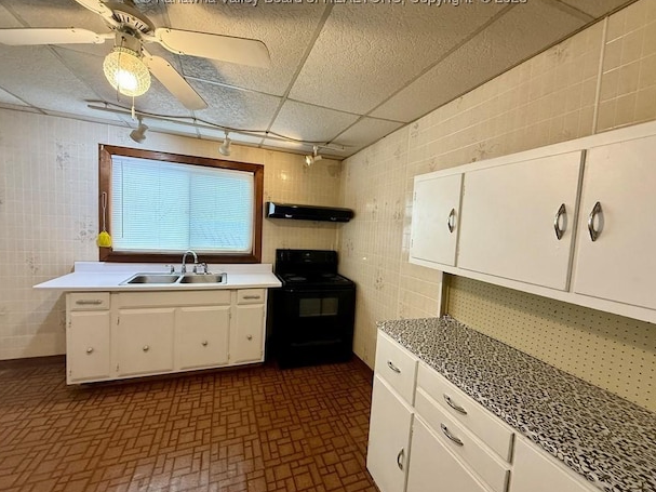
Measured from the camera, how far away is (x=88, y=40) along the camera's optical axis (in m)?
1.11

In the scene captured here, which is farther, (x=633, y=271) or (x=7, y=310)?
(x=7, y=310)

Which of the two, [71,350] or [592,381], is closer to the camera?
[592,381]

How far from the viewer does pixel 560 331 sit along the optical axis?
3.80 feet

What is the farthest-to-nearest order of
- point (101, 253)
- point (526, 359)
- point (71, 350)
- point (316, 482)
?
point (101, 253) > point (71, 350) > point (316, 482) > point (526, 359)

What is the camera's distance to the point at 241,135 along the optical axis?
9.11 feet

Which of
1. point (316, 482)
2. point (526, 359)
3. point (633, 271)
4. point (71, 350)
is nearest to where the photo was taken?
point (633, 271)

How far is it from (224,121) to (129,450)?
2.47 metres

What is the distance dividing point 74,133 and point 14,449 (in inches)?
97.9

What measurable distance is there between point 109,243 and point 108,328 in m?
0.86

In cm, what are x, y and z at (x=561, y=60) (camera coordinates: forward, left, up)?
(118, -103, 82)

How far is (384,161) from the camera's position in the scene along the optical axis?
2.58 m

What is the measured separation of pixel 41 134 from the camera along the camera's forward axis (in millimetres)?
2528

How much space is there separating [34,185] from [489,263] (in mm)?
3675

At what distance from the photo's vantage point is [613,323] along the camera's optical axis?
99cm

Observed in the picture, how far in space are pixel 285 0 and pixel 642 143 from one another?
129cm

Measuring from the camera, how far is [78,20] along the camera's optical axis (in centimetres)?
125

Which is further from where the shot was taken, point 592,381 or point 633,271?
point 592,381

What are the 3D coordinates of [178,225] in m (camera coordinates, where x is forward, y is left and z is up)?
(2.98, 1.59, 0.22)

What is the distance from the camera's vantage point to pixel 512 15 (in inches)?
42.3

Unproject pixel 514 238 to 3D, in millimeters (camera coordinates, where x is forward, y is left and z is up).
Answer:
(1099, -763, 31)

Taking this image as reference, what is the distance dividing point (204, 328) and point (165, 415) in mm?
691

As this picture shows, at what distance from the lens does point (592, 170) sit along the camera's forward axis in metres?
0.86
